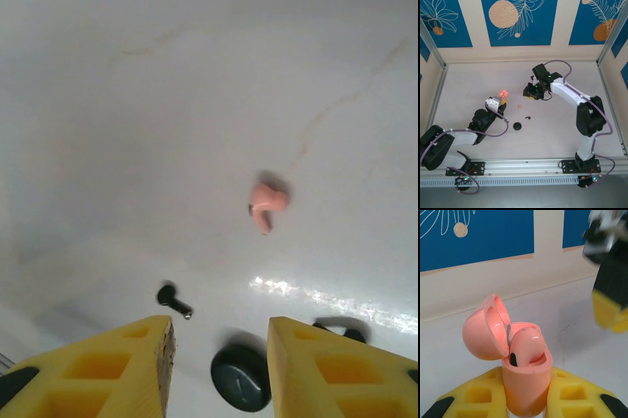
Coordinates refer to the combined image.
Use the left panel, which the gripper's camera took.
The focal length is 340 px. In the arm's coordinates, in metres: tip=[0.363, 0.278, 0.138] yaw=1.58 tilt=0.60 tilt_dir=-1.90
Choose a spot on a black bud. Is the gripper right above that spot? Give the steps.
Black bud: at (174, 299)
Going straight down, the gripper lands at: (336, 220)
Offset right in the image ≈ -0.120 m
Offset up in the image ≈ -0.090 m
Image right, in the arm's axes = (cos(yaw), sin(yaw)) = (cos(1.58), sin(1.58)) = (-0.009, 1.000)
Image up, in the arm's axes = (-sin(yaw), cos(yaw)) = (-1.000, -0.009)
Move = offset right × image right + offset up × image up = -0.120 × (-0.009, 1.000) + (-0.090) × (-1.000, -0.009) = (0.091, -0.119) m
New position = tip + move = (0.363, 0.278) + (0.091, -0.119) = (0.454, 0.159) m
Length of the move = √(0.091² + (-0.119)²) = 0.150 m
Lined up (within 0.02 m)? 0.150 ≥ 0.02, so no
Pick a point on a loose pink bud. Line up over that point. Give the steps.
Loose pink bud: at (269, 201)
Going straight down, the gripper lands at: (336, 220)
Offset right in the image ≈ -0.036 m
Offset up in the image ≈ 0.007 m
Image right, in the arm's axes = (cos(yaw), sin(yaw)) = (cos(1.58), sin(1.58)) = (-0.009, 1.000)
Image up, in the arm's axes = (-sin(yaw), cos(yaw)) = (-1.000, -0.009)
Move = offset right × image right + offset up × image up = -0.036 × (-0.009, 1.000) + 0.007 × (-1.000, -0.009) = (-0.007, -0.036) m
New position = tip + move = (0.363, 0.278) + (-0.007, -0.036) = (0.356, 0.242) m
Length of the move = √((-0.007)² + (-0.036)²) = 0.037 m
Lined up before moving (within 0.02 m)? 0.037 ≥ 0.02, so no
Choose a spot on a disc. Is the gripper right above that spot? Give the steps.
Disc: at (242, 375)
Going straight down, the gripper lands at: (336, 220)
Offset right in the image ≈ -0.049 m
Offset up in the image ≈ -0.121 m
Image right, in the arm's axes = (cos(yaw), sin(yaw)) = (cos(1.58), sin(1.58)) = (-0.009, 1.000)
Image up, in the arm's axes = (-sin(yaw), cos(yaw)) = (-1.000, -0.009)
Move = offset right × image right + offset up × image up = -0.049 × (-0.009, 1.000) + (-0.121) × (-1.000, -0.009) = (0.121, -0.048) m
New position = tip + move = (0.363, 0.278) + (0.121, -0.048) = (0.484, 0.230) m
Length of the move = √(0.121² + (-0.048)²) = 0.130 m
Lined up (within 0.02 m)? 0.130 ≥ 0.02, so no
